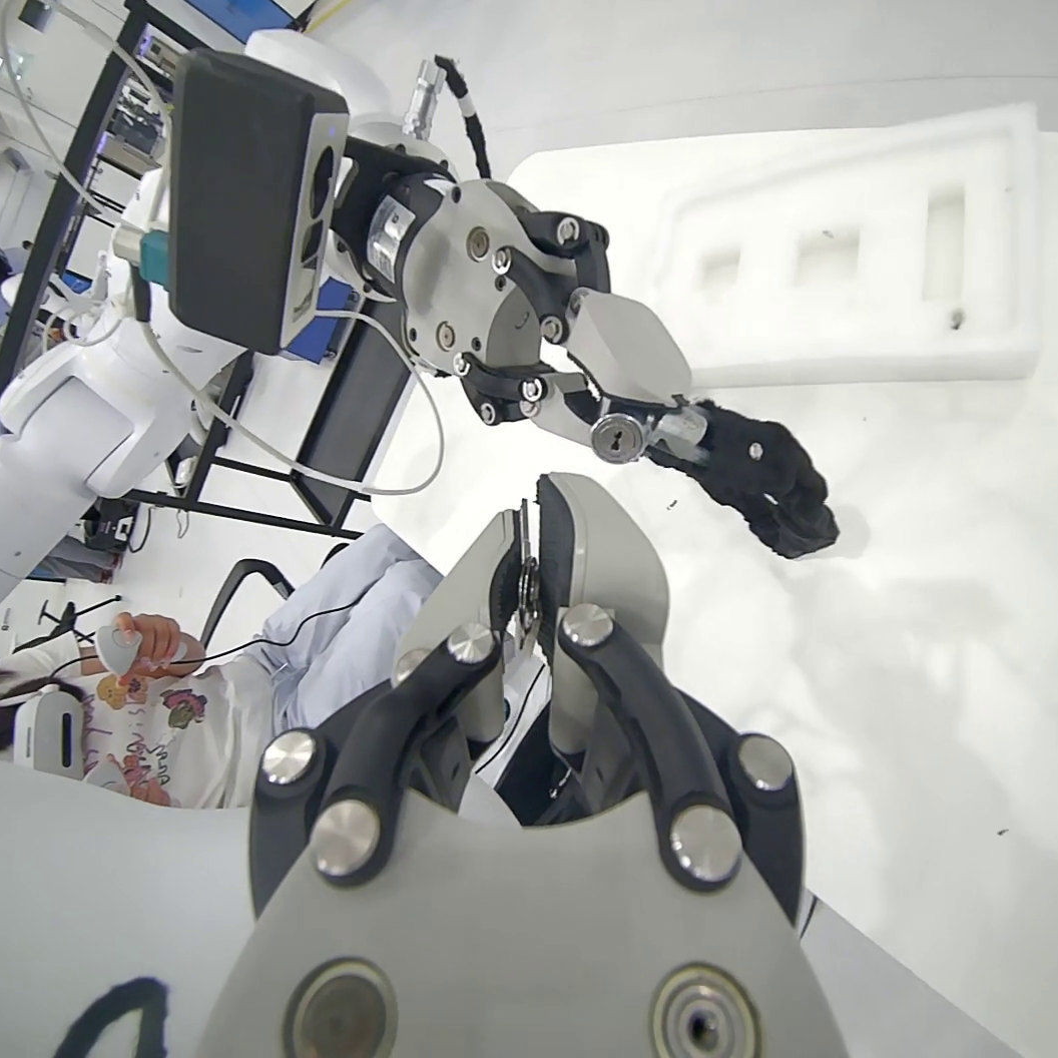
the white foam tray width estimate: 312 millimetres
